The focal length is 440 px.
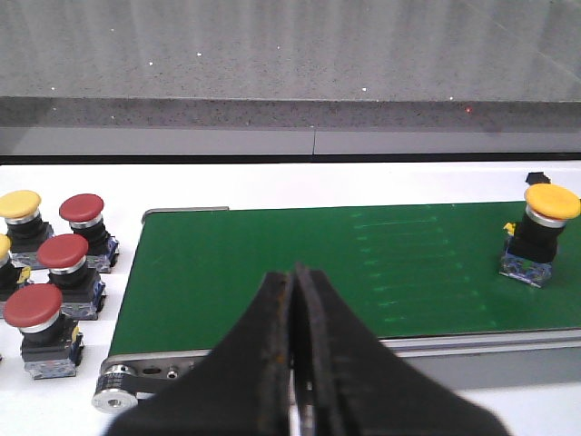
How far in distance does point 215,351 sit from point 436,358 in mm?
304

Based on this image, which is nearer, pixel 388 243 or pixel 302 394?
pixel 302 394

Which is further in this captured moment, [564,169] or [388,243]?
[564,169]

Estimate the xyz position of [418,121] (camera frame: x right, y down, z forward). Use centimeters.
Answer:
(16.7, -10.0, 58.3)

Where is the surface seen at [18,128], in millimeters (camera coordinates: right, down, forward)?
(-346, -88, 570)

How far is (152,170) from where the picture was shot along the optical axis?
0.592 m

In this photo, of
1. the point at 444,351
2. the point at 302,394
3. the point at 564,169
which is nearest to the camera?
the point at 302,394

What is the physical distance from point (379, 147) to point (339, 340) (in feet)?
1.840

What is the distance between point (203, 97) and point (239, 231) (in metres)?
0.227

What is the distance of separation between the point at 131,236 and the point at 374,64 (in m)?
0.419

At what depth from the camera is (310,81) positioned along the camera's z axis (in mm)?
601

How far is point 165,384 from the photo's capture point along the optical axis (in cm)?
29.0

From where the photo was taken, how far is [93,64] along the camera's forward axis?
622 mm

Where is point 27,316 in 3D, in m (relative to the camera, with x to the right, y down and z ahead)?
(-0.183, 0.082, 0.311)

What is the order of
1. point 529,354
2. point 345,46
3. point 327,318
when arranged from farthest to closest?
point 345,46
point 529,354
point 327,318

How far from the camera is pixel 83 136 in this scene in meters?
0.583

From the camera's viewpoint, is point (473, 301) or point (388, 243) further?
point (388, 243)

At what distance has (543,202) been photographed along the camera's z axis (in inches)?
13.10

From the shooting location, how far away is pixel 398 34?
2.550ft

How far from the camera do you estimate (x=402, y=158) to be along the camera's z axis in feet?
2.060

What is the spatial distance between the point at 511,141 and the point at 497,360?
14.65 inches

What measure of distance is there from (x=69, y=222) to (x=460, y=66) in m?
0.560

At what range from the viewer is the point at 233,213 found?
418 mm
